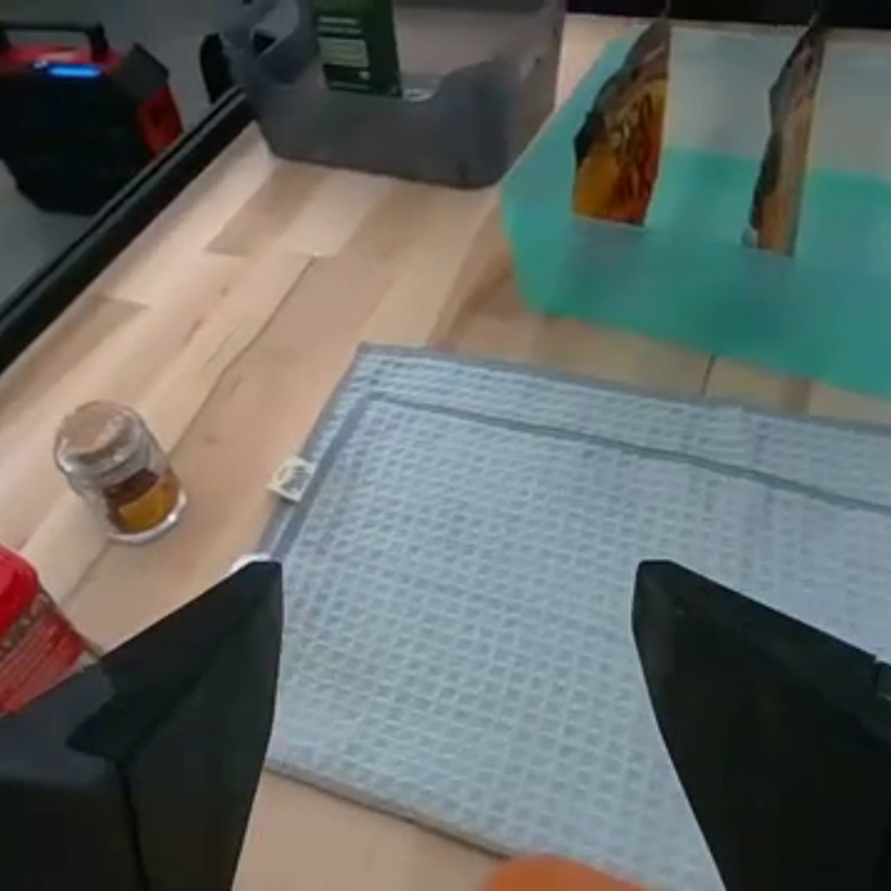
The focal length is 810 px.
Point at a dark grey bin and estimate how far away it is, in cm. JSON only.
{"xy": [444, 134], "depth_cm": 47.6}
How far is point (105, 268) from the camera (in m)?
0.50
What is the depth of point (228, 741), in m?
0.08
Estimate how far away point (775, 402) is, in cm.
35.8
